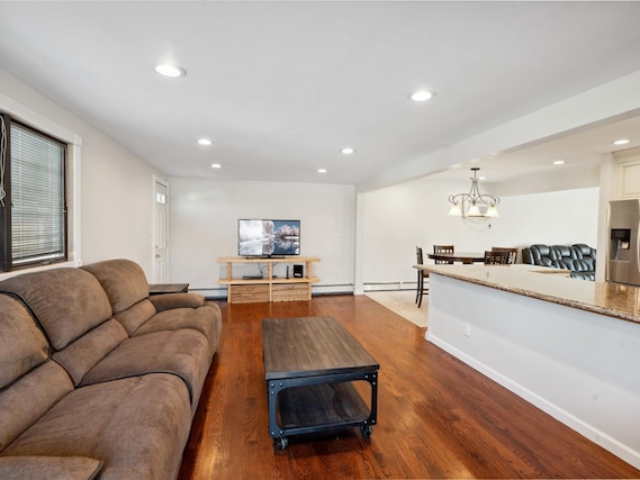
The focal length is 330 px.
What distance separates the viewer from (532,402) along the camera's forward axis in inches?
99.0

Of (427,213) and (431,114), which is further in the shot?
(427,213)

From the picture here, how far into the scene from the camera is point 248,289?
581 cm

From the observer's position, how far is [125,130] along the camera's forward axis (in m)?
3.11

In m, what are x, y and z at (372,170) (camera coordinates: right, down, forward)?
(0.81, -1.06, 4.98)

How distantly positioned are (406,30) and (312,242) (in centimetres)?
515

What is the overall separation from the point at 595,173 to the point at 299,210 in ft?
16.2

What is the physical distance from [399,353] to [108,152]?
3.68 metres

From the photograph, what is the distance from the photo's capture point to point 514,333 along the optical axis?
2734mm

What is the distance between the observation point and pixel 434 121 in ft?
8.89

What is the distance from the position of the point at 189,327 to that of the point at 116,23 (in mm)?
2178

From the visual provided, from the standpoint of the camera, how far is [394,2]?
4.28 ft

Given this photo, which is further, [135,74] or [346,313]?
[346,313]

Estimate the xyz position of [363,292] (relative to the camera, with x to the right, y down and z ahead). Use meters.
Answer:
(0.89, 1.07, 6.61)

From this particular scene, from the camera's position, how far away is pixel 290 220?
244 inches

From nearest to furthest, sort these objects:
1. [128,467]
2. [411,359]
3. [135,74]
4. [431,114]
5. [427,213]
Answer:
[128,467] → [135,74] → [431,114] → [411,359] → [427,213]

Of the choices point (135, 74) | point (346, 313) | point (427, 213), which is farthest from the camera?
point (427, 213)

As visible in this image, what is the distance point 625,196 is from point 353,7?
452 centimetres

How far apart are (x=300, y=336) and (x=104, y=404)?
1372 millimetres

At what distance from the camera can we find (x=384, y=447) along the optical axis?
79.3 inches

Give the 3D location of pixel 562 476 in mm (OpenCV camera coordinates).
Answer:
(1329, 1293, 1779)

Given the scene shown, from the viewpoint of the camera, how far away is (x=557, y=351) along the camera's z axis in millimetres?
2359
